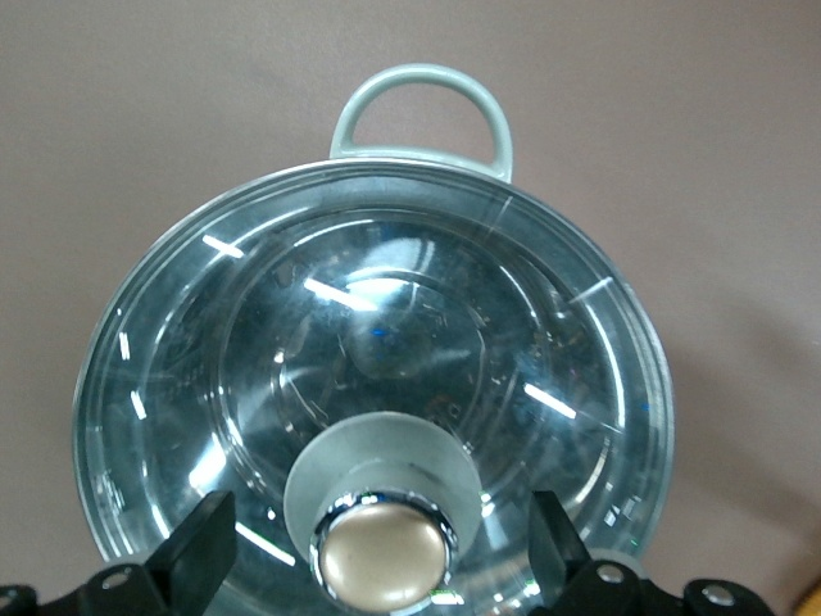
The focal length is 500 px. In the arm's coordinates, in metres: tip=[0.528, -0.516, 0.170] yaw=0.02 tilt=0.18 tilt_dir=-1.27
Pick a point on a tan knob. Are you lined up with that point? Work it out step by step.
Tan knob: at (382, 548)
Spot straight below the gripper: (383, 501)
Gap right in the image ≈ 0.000 m
Gap up in the image ≈ -0.002 m
Image right, in the arm's axes = (cos(yaw), sin(yaw)) = (cos(0.02), sin(0.02)) = (1.000, 0.020)
Image up, in the arm's axes = (-sin(yaw), cos(yaw)) = (-0.020, 1.000)
Move = gap right × image right + gap up × image up = 0.000 × (1.000, 0.020) + (-0.002) × (-0.020, 1.000) = (0.000, -0.002) m
Target = tip + move = (0.528, -0.516) + (0.000, -0.002) = (0.528, -0.518) m
Length of the move = √(0.000² + (-0.002)²) = 0.002 m
Lined up (within 0.02 m)? 0.002 < 0.02, so yes
